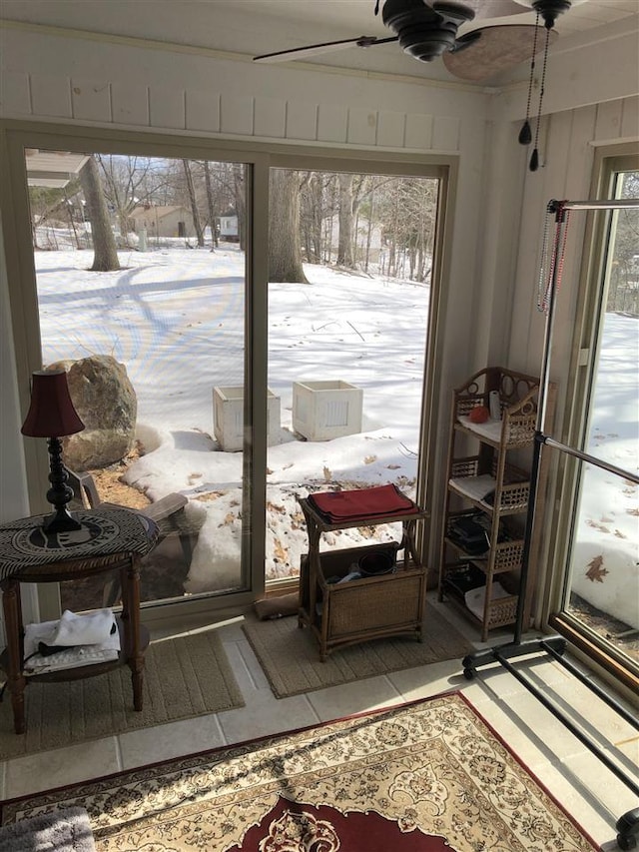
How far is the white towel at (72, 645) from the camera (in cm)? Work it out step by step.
Endpoints: (23, 648), (119, 631)
Actual size: about 37.3 cm
Size in pixels = sqrt((119 - 23)^2 + (648 - 631)^2) = 97 px
Focal length: about 710 px
Distance = focal length * actual size / size in pixels = 710 * 37.3 / 97 = 273.0 cm
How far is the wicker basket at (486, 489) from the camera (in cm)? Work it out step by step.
Endpoints: (451, 475), (528, 495)
Actual size: about 38.1 cm
Size in pixels = sqrt((528 - 451)^2 + (495 - 475)^2) = 80 px
Distance = focal length * actual size / size in pixels = 710 * 38.1 / 80 = 338.1 cm
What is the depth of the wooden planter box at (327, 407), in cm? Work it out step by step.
Endpoints: (292, 409), (362, 409)
Actual size: about 35.2 cm
Size in pixels = 362 - 292 = 70 px
Distance = focal length * actual size / size in pixels = 710 * 35.2 / 70 = 357.0 cm
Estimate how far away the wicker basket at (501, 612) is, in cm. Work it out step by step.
Endpoints: (502, 597), (502, 627)
Actual size: about 14.6 cm
Size in pixels = 627 - 597 = 30 px
Distance = focal length * actual size / size in pixels = 710 * 14.6 / 30 = 345.5 cm
